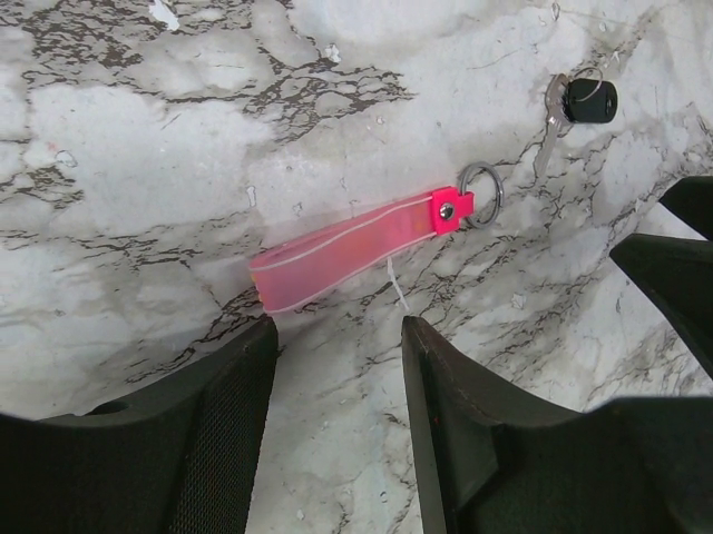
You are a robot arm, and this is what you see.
Query: Would cropping away the right half of the photo leave the small silvery key at x=575, y=100 in it?
Result: No.
Query: If the gripper swept sideways toward the small silvery key at x=575, y=100, which of its sides, left or right, would the gripper reach last, as seen from the camera?
Result: Right.
